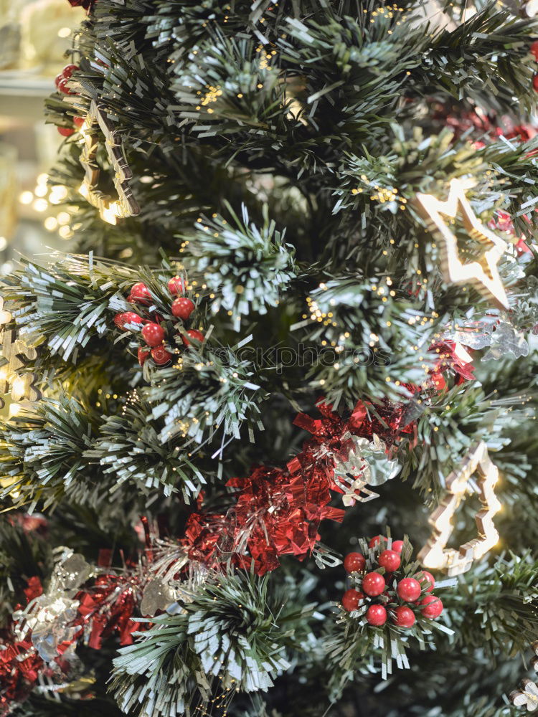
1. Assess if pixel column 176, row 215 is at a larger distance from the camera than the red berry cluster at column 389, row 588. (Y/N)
Y.
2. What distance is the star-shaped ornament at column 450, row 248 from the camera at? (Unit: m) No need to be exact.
0.53 metres.
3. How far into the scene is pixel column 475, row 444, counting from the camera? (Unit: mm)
571 millimetres.
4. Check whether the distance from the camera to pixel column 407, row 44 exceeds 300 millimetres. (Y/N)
Y.
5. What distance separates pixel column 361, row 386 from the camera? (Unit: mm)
526 millimetres.
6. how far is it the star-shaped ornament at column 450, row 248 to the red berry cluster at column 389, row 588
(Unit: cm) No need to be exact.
23 centimetres.
